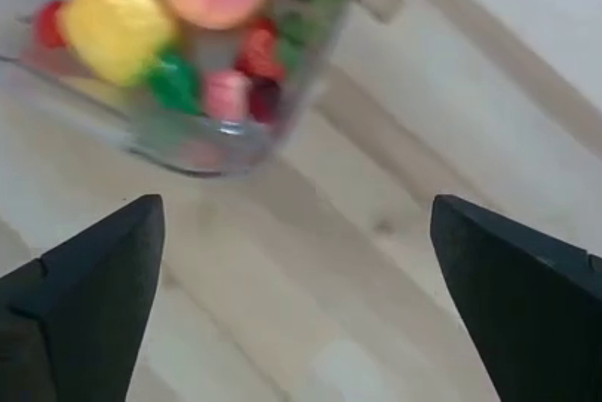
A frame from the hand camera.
Q1. From the viewpoint of the camera, is the red fruit located at <49, 37> to the right or left of the red strawberry located at <257, 61>?
A1. Left

Q2. To decrease the distance from the red fruit located at <49, 37>, which vertical direction in the image should the gripper take?
A2. Up

